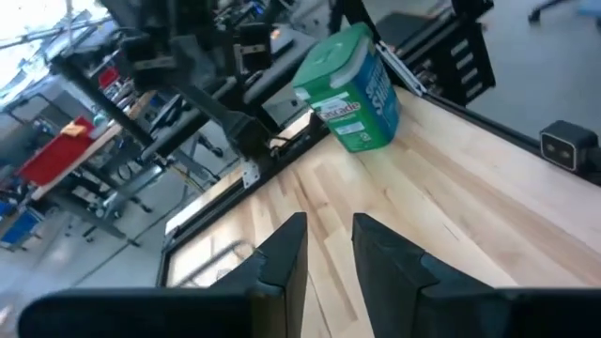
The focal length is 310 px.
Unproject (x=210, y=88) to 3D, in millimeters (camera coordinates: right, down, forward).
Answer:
(-324, -291, 1064)

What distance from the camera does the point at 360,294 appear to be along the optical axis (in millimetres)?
419

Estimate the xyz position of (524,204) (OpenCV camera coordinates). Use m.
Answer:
(0.273, 0.040, 0.372)

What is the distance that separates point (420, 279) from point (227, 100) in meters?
1.116

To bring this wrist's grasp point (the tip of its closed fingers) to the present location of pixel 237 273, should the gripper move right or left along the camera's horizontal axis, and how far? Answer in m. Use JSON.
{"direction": "left", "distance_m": 0.024}

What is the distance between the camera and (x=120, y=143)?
3.090 m

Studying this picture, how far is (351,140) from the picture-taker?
60.6cm

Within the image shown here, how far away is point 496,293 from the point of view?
3.8 cm

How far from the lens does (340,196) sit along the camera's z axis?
57.3cm

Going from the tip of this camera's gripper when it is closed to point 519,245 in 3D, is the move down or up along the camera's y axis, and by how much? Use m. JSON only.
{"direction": "down", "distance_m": 0.065}

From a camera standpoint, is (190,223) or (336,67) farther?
(190,223)

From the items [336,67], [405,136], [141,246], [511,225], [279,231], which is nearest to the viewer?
[279,231]

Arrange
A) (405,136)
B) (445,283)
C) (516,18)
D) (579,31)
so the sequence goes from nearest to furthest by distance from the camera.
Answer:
(445,283) < (405,136) < (579,31) < (516,18)

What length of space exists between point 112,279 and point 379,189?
3.168m

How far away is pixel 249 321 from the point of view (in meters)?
0.035

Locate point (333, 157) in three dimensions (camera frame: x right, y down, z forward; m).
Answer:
(0.066, -0.032, 0.667)

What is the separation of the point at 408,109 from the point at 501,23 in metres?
2.114

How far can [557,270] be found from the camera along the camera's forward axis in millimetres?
311

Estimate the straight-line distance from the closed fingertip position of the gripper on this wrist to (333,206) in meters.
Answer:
0.461

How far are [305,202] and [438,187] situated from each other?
0.849 ft

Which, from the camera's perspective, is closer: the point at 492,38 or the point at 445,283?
the point at 445,283

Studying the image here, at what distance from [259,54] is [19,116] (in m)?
4.371

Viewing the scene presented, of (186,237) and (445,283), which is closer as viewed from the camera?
(445,283)

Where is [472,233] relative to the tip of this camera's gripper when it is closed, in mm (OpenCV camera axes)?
(206, 59, 276)

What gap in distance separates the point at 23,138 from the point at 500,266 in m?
4.419

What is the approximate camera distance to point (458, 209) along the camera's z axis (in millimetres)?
418

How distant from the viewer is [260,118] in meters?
1.165
